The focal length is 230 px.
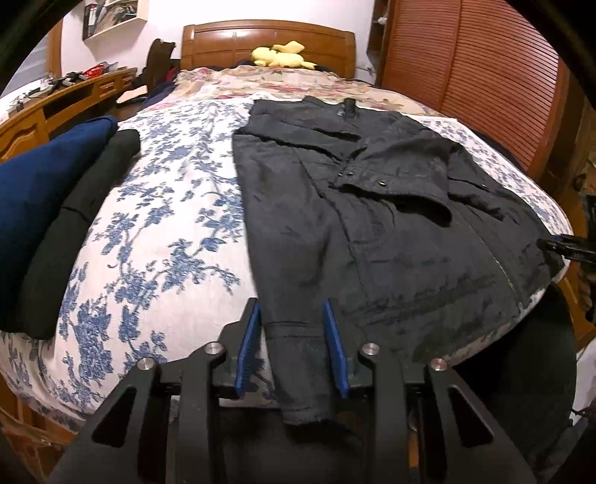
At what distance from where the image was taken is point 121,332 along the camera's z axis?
106 millimetres

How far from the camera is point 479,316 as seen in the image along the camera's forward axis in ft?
0.413

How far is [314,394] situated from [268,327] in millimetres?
40

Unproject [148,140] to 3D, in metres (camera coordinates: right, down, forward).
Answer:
(-0.273, -0.213, 0.343)

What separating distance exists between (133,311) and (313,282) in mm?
114

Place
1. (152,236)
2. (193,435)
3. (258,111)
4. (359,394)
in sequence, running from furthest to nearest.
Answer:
(258,111) → (152,236) → (359,394) → (193,435)

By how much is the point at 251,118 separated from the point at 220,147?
10.2 centimetres

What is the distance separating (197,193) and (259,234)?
0.097m

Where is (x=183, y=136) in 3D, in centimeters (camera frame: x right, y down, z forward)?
(-19.4, -20.8, 34.7)

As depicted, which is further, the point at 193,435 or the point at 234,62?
the point at 234,62

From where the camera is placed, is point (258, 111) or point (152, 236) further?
point (258, 111)

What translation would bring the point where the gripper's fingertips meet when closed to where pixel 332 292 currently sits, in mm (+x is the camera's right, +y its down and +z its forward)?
(24, -11, 0)

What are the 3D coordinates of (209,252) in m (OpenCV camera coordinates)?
(-0.056, 0.001, 0.151)

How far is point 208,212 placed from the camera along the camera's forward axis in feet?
0.604

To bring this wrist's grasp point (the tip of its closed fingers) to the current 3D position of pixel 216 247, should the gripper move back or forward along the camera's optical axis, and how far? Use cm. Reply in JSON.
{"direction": "forward", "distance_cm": 2.5}

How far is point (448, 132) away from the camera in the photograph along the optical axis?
0.617 metres

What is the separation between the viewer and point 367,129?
0.458m

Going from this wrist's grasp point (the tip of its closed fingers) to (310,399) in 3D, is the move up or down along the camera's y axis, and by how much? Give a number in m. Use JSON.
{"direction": "down", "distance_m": 0.030}

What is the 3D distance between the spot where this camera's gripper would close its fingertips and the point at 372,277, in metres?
0.056

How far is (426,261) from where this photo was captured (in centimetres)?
15.0

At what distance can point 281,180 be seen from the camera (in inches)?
8.75

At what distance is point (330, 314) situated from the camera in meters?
0.103

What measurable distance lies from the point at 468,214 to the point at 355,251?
194 millimetres

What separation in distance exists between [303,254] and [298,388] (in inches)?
3.10

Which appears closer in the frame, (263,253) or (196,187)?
(263,253)

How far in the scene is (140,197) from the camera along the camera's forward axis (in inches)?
8.11

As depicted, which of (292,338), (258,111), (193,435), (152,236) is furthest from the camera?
(258,111)
